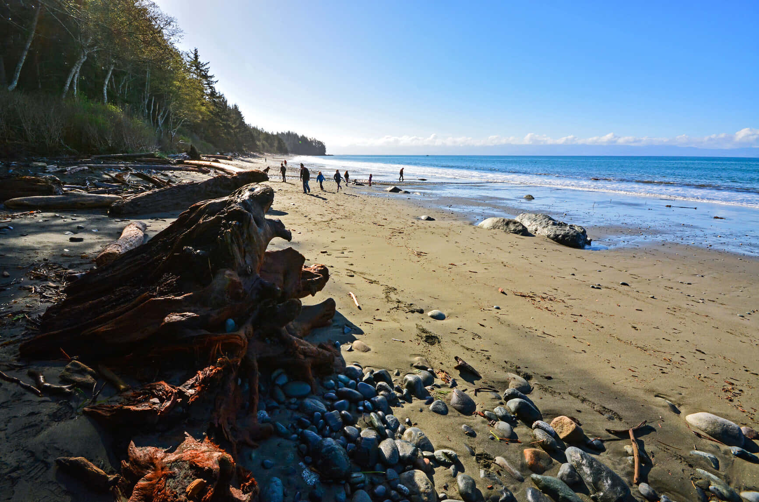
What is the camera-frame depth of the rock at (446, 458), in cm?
274.4
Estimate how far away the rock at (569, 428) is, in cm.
318.0
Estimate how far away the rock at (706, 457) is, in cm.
309.8
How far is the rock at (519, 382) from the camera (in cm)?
382.6
